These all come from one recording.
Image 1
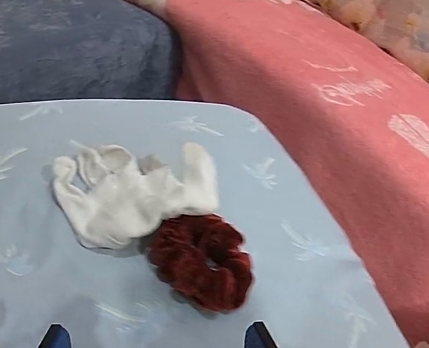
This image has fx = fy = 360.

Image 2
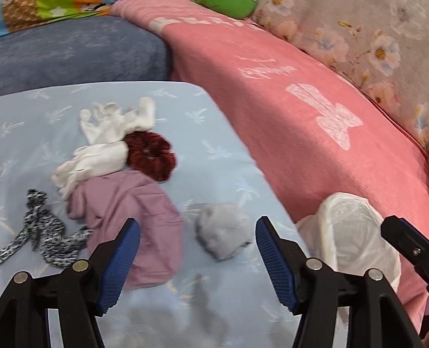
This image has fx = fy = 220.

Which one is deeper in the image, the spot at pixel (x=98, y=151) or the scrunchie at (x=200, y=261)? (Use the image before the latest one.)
The spot at pixel (x=98, y=151).

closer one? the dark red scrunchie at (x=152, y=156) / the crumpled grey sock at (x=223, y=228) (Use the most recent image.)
The crumpled grey sock.

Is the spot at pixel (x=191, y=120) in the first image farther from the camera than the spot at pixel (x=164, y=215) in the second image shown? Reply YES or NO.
YES.

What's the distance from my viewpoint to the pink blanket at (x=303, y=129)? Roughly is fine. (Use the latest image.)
About 45 centimeters.

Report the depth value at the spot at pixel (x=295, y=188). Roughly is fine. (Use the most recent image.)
About 50 centimeters.

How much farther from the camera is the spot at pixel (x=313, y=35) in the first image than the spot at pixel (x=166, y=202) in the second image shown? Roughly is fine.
47 centimeters.

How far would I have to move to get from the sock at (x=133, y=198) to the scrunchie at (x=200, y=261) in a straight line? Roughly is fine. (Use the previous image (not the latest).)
About 6 centimeters.

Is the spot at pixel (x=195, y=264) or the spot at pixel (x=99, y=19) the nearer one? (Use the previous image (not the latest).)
The spot at pixel (x=195, y=264).

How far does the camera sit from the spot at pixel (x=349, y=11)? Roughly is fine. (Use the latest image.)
About 65 centimeters.

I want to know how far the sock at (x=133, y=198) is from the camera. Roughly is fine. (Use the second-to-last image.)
About 25 centimeters.

